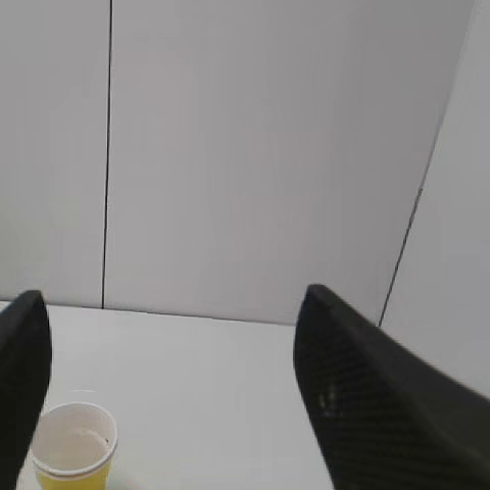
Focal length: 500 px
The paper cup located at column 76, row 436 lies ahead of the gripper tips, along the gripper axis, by 0.218 metres.
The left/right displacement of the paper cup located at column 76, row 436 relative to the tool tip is 0.082 metres to the left.
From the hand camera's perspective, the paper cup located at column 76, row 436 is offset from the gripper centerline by 0.265 metres down.
